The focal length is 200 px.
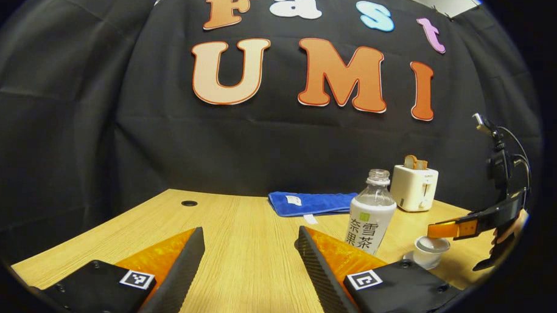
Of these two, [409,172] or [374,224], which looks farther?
[409,172]

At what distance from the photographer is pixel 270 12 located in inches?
24.00

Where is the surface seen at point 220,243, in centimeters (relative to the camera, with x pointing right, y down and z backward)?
(-11.0, 20.3, -34.6)

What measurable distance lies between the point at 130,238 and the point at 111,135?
533 millimetres

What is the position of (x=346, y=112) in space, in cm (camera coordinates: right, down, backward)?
(24.1, -16.9, -63.9)

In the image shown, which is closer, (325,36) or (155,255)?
(155,255)

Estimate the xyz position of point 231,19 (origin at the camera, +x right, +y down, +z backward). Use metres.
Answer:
(-0.173, -0.656, -0.611)

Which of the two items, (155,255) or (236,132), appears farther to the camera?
(236,132)

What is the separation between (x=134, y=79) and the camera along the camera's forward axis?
56.9 cm

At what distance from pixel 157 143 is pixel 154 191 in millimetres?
220

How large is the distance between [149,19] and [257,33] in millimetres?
587

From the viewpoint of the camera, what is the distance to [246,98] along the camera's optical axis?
0.623m

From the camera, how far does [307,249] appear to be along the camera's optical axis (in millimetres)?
126

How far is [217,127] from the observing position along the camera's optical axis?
2.057 feet

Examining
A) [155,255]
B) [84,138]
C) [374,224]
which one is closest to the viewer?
[155,255]

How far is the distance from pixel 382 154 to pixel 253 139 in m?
0.497

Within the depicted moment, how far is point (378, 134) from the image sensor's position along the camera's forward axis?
664 mm

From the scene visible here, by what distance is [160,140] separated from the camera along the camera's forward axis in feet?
2.012

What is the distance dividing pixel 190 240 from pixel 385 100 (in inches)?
30.14

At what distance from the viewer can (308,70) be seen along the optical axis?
2.030ft

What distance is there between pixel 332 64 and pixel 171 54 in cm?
63.5

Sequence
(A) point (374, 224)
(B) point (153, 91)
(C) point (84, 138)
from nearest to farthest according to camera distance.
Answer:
1. (A) point (374, 224)
2. (C) point (84, 138)
3. (B) point (153, 91)

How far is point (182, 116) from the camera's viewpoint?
61.3 centimetres
